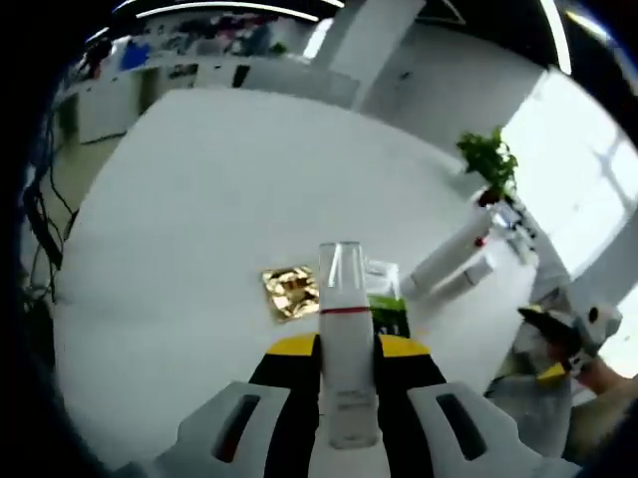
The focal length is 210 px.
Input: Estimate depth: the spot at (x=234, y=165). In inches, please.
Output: 13 inches.
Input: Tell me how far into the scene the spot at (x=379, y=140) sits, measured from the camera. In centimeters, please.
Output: I'd say 76 centimeters.
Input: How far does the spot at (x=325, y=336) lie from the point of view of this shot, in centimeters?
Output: Its depth is about 10 centimeters.
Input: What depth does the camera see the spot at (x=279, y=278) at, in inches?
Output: 9 inches or so.
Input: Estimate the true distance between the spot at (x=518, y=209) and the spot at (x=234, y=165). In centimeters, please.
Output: About 179 centimeters, straight-line.
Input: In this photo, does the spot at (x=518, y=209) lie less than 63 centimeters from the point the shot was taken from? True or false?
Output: false
